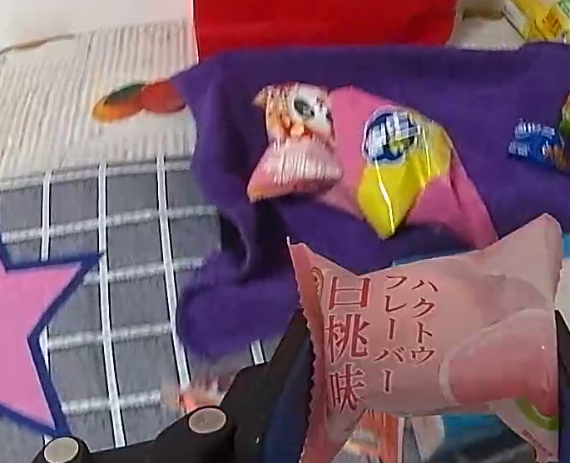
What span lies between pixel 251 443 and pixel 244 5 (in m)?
0.357

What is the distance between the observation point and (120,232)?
12.61 inches

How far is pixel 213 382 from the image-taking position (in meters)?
0.267

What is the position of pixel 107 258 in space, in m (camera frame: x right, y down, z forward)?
(-0.113, 0.018, 0.311)

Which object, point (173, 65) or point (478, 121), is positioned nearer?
point (478, 121)

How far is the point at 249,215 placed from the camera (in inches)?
11.20

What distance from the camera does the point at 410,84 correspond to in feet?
1.287

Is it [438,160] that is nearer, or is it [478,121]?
[438,160]

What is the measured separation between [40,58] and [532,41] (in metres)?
0.482

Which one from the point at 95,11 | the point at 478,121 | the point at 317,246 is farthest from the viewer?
the point at 95,11

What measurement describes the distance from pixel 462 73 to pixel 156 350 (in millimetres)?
317

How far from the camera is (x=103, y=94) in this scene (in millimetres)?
407

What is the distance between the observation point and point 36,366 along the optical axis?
26.9cm

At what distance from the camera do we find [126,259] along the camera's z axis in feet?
1.018

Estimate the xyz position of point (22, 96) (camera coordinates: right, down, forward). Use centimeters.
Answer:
(-24.1, -11.0, 40.3)

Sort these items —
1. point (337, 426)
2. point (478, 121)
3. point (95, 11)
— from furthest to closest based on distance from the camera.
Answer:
point (95, 11)
point (478, 121)
point (337, 426)

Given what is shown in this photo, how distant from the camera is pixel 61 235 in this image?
0.319 metres

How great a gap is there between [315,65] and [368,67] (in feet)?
0.139

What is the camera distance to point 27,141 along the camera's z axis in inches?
14.60

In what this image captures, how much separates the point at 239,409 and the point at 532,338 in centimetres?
5.5

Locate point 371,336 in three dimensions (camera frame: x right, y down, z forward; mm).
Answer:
(16, 21, 98)

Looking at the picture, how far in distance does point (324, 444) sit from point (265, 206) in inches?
8.16
